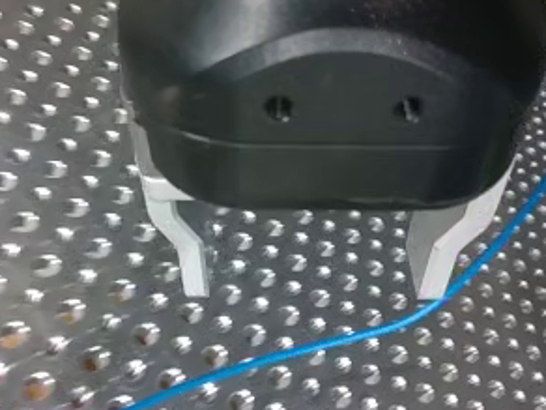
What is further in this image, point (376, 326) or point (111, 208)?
point (376, 326)

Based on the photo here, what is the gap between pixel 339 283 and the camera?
0.261 metres

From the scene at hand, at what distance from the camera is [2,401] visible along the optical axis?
0.181 m

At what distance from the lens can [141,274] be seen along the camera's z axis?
22.3cm

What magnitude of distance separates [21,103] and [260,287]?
12.7 centimetres

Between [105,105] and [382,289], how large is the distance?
6.04 inches

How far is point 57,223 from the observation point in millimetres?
220

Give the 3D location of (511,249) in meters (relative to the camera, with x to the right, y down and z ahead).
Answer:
(0.138, 0.026, 0.326)

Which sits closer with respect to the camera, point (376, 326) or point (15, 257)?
point (15, 257)

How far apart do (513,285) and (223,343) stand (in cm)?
17.6

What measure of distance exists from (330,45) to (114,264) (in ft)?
0.559

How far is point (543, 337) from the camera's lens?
0.299 meters

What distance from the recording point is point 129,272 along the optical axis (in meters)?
0.222

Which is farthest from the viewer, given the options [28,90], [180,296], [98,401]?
[28,90]

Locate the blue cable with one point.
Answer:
[367,334]

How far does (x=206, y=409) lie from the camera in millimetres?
205

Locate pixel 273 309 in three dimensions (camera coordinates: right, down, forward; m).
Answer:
(0.000, 0.044, 0.239)

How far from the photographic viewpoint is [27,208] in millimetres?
219
